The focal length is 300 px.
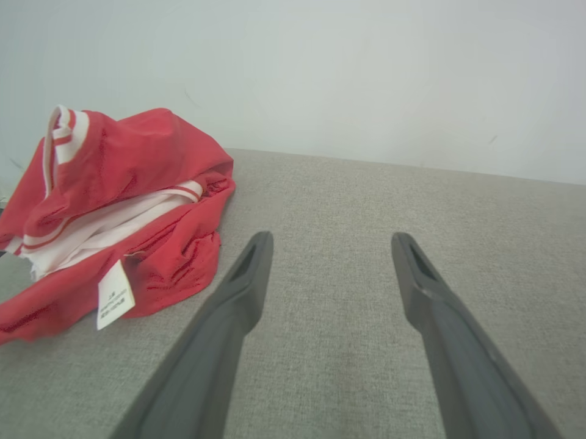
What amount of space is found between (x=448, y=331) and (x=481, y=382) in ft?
0.043

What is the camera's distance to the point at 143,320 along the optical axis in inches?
7.86

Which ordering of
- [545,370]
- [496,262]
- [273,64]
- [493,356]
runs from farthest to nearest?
[273,64]
[496,262]
[545,370]
[493,356]

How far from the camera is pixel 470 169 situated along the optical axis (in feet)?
1.841

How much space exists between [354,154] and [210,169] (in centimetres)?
35.8

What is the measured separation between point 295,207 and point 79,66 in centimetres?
57.4

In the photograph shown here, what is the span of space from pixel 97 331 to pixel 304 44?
0.501 m

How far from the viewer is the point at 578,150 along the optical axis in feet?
1.654

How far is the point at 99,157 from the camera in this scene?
0.200 metres

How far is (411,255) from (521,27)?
0.567m

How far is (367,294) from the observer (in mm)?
205

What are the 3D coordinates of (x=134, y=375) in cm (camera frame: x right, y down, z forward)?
(-9.1, 9.1, 17.2)

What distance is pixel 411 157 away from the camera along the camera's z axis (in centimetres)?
57.1

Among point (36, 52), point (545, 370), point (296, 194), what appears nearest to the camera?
point (545, 370)

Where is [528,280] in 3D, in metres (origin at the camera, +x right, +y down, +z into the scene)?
(0.185, 0.048, 0.209)

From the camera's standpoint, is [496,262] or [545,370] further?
[496,262]

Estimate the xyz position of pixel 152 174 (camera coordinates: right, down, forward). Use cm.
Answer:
(-10.5, -3.4, 23.1)

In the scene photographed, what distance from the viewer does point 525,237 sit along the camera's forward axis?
0.254 m

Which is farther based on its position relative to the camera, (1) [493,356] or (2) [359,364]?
(2) [359,364]

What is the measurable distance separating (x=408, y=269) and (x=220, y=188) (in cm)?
25.9

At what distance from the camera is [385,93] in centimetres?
51.8

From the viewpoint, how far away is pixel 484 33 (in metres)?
0.444

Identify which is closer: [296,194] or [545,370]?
[545,370]
